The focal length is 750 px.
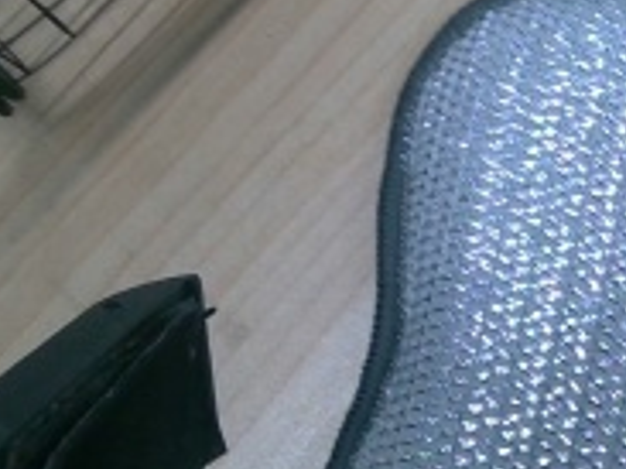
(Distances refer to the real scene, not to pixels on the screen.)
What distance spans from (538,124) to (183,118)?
0.085 meters

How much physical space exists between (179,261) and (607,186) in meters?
0.095

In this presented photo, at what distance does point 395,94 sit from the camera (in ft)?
0.558

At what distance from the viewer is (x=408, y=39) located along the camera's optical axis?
17.2cm

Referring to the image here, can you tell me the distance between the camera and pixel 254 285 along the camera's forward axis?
0.169 meters

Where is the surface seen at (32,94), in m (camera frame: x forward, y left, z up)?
(0.196, 0.065, 0.033)

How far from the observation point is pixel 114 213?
182 millimetres

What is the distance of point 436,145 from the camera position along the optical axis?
0.146 m

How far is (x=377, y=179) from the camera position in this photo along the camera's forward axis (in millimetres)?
167

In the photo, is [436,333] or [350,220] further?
[350,220]

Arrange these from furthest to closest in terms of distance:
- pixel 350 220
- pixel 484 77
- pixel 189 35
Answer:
pixel 189 35 → pixel 350 220 → pixel 484 77

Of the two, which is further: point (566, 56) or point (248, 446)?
point (248, 446)

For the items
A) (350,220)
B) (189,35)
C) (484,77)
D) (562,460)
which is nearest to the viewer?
(562,460)

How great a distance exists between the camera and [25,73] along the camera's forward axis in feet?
0.642

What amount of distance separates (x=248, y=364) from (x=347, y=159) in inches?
1.97

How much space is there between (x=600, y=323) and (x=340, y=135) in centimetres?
7.4

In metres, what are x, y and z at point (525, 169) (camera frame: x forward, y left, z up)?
(0.138, -0.041, 0.013)

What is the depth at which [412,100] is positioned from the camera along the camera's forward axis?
0.500 ft

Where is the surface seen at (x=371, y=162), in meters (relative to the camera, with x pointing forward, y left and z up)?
(0.168, -0.014, 0.016)

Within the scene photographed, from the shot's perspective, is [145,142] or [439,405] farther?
[145,142]

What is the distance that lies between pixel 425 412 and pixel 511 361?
18mm

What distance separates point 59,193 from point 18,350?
0.120 feet

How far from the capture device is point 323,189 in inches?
6.69
